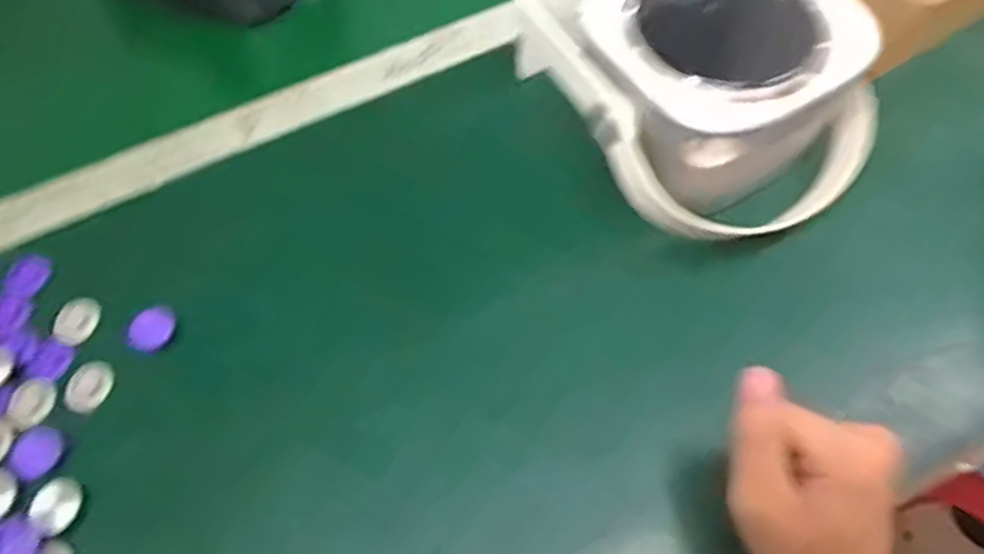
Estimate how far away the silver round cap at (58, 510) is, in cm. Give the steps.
Edge pixels: (77, 481), (37, 527)
Physical span: about 3.3 cm
Span in pixels = sqrt((77 - 37)^2 + (527 - 481)^2) = 61 px
Focal length: about 690 px
Distance from the camera = focal length * physical span / span in pixels = 690 * 3.3 / 61 = 37.3 cm
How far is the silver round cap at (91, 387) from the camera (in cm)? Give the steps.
Edge pixels: (88, 362), (88, 413)
Physical span: about 3.0 cm
Span in pixels = 413 - 362 = 51 px
Distance from the camera = focal length * physical span / span in pixels = 690 * 3.0 / 51 = 40.6 cm
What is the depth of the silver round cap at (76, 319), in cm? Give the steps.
Edge pixels: (90, 298), (65, 345)
Physical span: about 3.3 cm
Span in pixels = sqrt((90 - 65)^2 + (345 - 298)^2) = 53 px
Distance from the camera = focal length * physical span / span in pixels = 690 * 3.3 / 53 = 43.0 cm
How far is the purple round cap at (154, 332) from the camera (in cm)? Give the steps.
Edge pixels: (126, 329), (175, 329)
Physical span: about 3.0 cm
Span in pixels = 175 - 126 = 49 px
Distance from the camera = focal length * physical span / span in pixels = 690 * 3.0 / 49 = 42.2 cm
